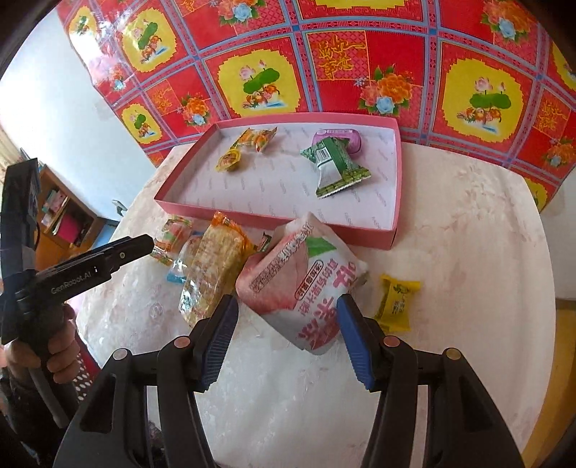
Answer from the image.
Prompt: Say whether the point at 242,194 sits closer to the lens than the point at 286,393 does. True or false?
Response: false

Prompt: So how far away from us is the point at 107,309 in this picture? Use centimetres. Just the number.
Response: 21.5

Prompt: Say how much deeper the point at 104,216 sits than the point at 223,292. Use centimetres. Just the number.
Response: 106.4

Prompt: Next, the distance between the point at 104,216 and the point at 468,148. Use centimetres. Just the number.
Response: 192.9

